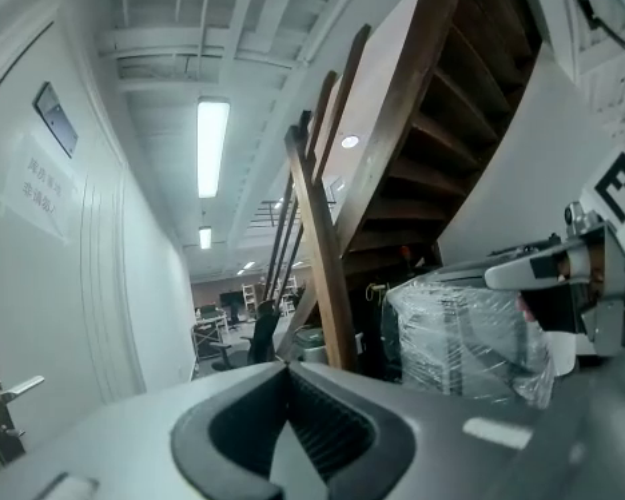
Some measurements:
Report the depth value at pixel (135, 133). about 110 centimeters
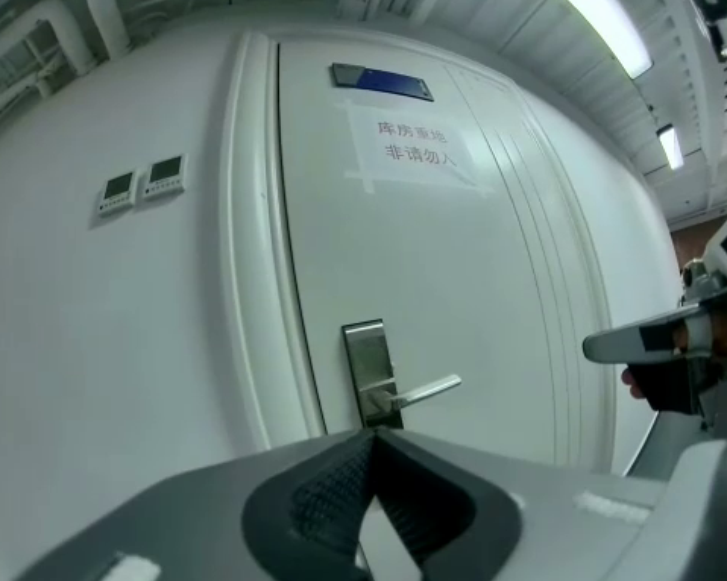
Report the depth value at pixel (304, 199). about 38 centimeters
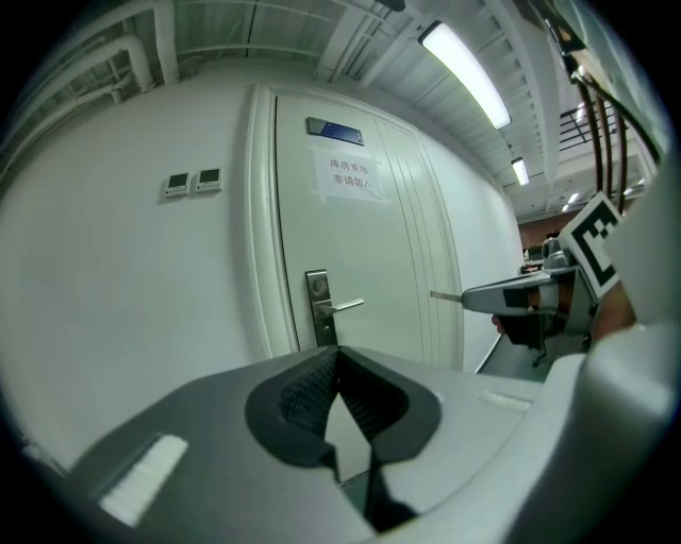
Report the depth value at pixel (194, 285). about 35 centimeters
